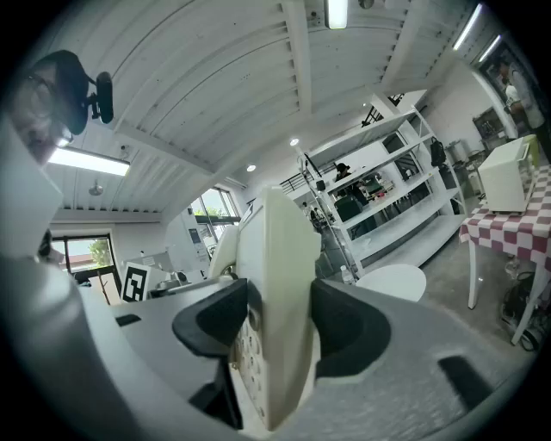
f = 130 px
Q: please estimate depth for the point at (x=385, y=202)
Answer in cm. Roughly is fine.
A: Its depth is about 111 centimeters.
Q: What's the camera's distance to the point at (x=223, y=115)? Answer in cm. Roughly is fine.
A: It's 139 centimeters away.
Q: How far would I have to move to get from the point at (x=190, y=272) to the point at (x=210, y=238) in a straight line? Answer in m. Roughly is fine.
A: 1.96 meters or so.
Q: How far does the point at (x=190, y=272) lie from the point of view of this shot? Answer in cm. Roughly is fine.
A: Approximately 269 centimeters.
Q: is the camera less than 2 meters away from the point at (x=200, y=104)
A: yes
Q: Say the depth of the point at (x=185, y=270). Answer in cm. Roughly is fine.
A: That's 265 centimeters.
